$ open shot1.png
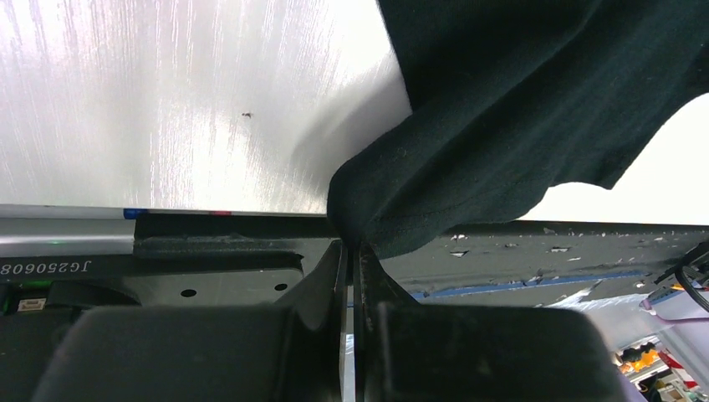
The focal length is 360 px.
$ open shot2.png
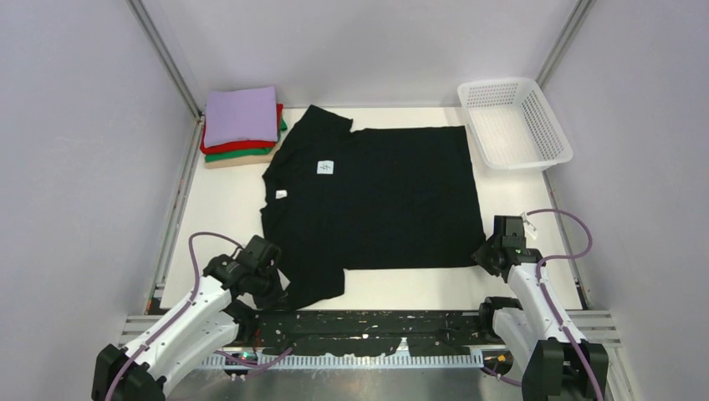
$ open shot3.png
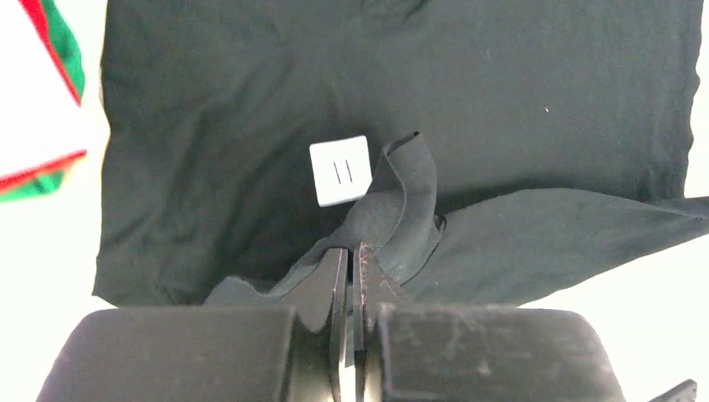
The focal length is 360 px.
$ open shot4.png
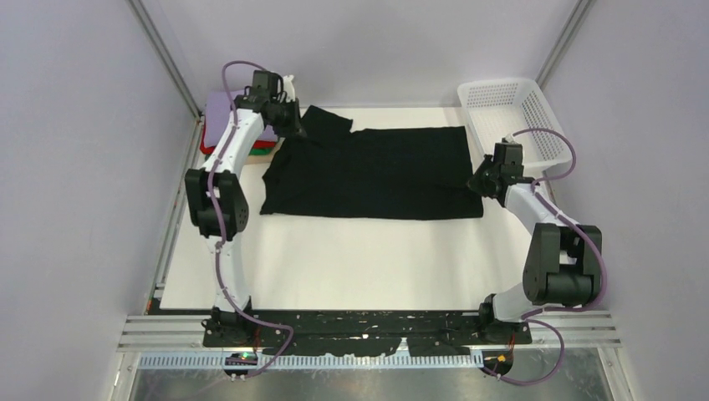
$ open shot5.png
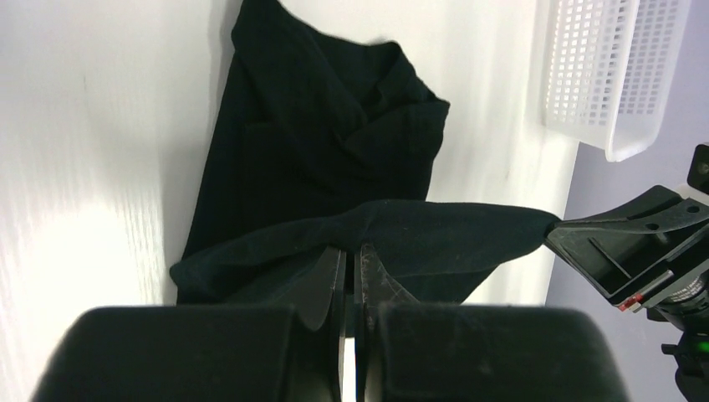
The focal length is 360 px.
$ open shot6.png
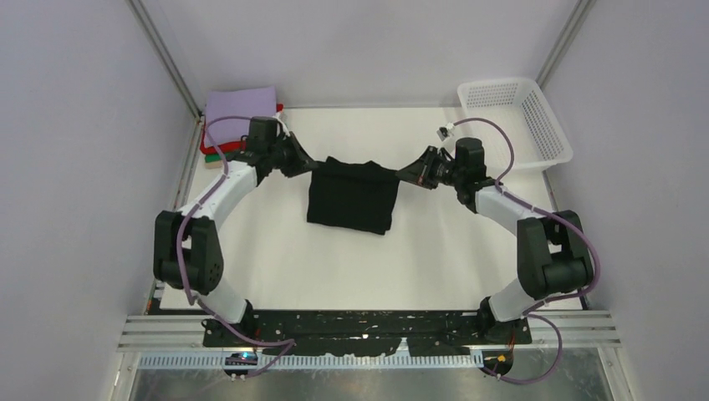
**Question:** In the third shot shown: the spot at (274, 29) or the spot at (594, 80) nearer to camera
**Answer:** spot at (274, 29)

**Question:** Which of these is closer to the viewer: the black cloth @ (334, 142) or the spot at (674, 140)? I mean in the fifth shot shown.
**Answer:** black cloth @ (334, 142)

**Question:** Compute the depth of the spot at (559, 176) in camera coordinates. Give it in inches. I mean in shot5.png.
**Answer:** 25.6

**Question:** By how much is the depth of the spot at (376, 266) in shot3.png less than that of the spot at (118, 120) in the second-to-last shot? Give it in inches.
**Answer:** 3.9

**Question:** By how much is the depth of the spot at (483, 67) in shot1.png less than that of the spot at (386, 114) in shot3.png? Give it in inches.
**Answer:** 7.4

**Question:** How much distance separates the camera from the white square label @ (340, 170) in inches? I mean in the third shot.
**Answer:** 11.9

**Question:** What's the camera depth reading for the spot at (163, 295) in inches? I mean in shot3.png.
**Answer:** 10.7

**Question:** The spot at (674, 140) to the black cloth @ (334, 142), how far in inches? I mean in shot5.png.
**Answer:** 25.9

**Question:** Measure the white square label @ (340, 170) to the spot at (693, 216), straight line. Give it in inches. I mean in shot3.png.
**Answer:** 17.2

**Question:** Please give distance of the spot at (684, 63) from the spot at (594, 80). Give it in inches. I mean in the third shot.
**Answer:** 5.9

